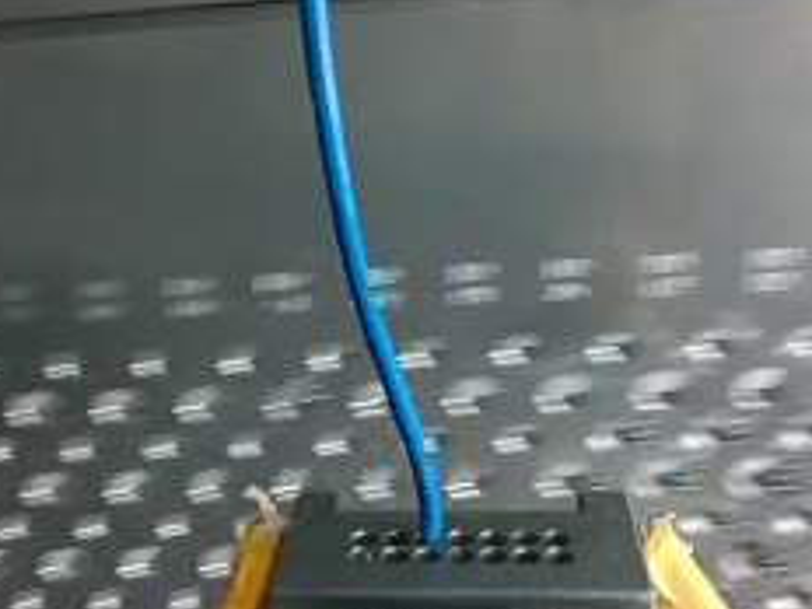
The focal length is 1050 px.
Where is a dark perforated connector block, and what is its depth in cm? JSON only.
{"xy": [526, 596], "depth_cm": 11.0}
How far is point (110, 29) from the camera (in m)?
0.207
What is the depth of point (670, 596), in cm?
11.8
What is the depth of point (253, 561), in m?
0.124
